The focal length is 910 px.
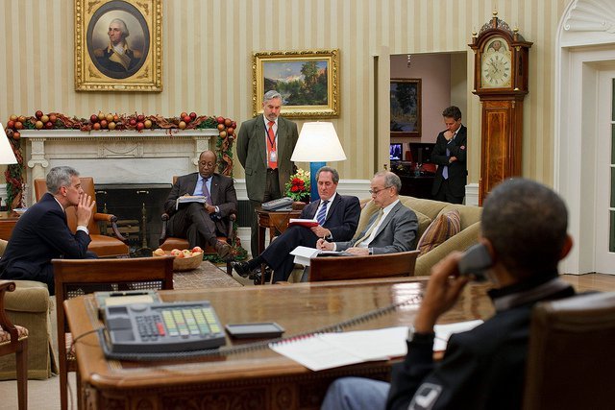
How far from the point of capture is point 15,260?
5.68 metres

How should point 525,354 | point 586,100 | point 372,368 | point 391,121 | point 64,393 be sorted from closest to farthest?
point 525,354 → point 372,368 → point 64,393 → point 586,100 → point 391,121

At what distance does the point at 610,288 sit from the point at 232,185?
383cm

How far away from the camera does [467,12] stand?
10273mm

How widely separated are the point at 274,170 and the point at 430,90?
6074mm

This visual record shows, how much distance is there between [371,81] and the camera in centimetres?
1082

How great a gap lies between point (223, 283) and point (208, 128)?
4834 mm

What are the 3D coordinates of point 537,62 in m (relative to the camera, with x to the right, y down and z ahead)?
(2.44, -1.51, 9.67)

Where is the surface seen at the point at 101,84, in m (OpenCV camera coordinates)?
(-2.37, -1.38, 10.52)

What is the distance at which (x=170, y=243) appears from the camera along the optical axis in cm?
877

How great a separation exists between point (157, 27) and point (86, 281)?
23.3 ft

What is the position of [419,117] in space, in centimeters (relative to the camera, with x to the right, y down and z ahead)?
(185, -144, 1505)

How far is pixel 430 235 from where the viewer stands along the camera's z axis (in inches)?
243

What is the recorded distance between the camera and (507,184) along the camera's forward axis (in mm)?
2008

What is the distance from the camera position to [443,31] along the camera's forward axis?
1043 cm

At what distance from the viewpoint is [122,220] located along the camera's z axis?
1052 centimetres

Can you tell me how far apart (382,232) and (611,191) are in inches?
146

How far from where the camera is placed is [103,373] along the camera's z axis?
2242mm

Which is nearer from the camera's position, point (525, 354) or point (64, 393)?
point (525, 354)

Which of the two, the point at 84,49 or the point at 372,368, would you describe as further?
the point at 84,49

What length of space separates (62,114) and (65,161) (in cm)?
53

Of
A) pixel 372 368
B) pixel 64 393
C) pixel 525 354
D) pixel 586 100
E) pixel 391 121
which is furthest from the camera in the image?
pixel 391 121
